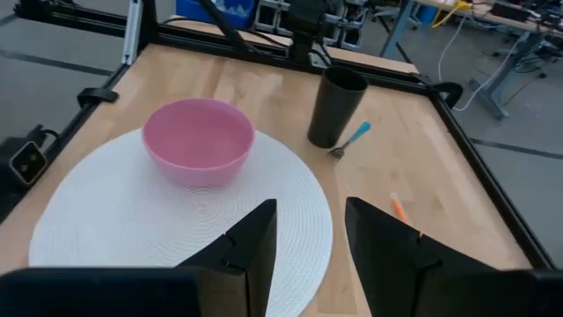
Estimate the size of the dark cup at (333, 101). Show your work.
Actual span ≈ 14.0 cm
Opposite edges: (313, 143), (350, 70)
Span in the image = √((350 - 313)² + (143 - 70)²) = 82 px
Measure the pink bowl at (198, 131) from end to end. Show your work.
Actual span ≈ 14.5 cm
Opposite edges: (143, 142), (252, 142)
Span in the image = 252 - 143 = 109 px
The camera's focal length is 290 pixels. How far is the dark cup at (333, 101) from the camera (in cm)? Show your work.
Distance from the camera = focal length · actual span / span in the image = 290 · 14.0 / 82 = 49.5 cm
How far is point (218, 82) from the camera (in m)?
0.61
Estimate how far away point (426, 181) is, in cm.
51.5
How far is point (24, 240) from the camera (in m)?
0.31
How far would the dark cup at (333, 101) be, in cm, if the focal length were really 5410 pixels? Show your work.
Distance from the camera = focal length · actual span / span in the image = 5410 · 14.0 / 82 = 923.7 cm
